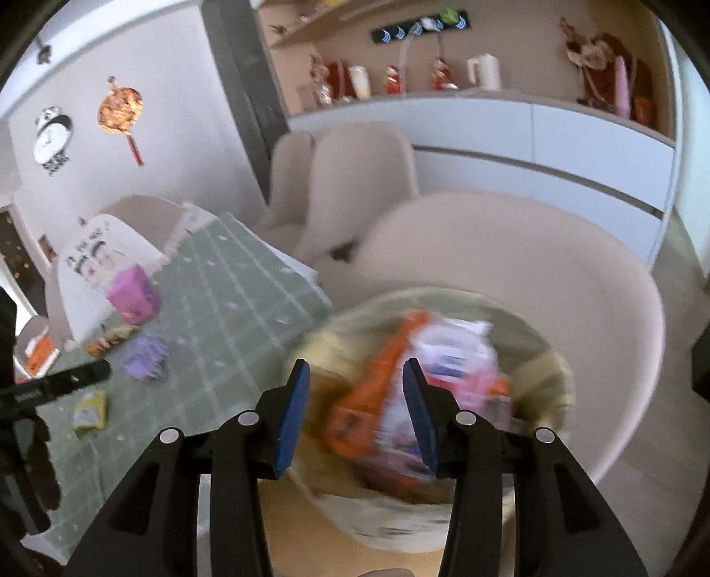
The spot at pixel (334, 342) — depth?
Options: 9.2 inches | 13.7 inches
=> 9.2 inches
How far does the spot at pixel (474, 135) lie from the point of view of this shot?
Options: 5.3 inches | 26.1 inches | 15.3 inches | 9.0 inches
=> 26.1 inches
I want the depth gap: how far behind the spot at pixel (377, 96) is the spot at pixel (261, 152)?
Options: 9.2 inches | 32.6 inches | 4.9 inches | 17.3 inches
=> 32.6 inches
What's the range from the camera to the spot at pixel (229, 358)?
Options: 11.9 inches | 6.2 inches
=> 11.9 inches
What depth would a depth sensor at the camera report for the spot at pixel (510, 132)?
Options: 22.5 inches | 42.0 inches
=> 22.5 inches
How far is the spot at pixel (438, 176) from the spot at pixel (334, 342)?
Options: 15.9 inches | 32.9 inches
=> 32.9 inches
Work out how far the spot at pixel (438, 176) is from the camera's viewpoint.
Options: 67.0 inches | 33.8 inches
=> 33.8 inches
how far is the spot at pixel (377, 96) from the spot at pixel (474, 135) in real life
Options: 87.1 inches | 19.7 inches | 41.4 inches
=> 19.7 inches
